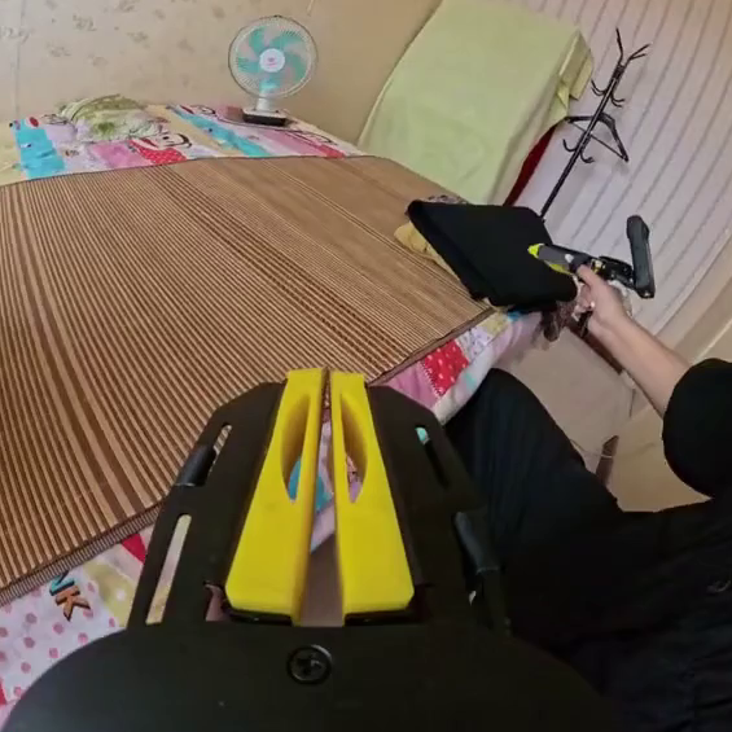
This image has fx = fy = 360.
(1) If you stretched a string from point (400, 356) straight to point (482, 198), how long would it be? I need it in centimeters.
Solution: Around 177cm
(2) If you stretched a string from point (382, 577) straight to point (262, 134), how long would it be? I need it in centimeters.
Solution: Around 151cm
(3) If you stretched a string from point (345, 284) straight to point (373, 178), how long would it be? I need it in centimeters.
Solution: Around 70cm
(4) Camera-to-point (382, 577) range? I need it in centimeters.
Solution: Around 6cm
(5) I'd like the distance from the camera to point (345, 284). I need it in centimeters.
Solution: Around 59cm
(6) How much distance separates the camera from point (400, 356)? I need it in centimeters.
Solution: Around 50cm
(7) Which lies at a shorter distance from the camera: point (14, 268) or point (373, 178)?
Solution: Point (14, 268)
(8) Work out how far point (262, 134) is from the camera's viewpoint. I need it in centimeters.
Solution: Around 119cm
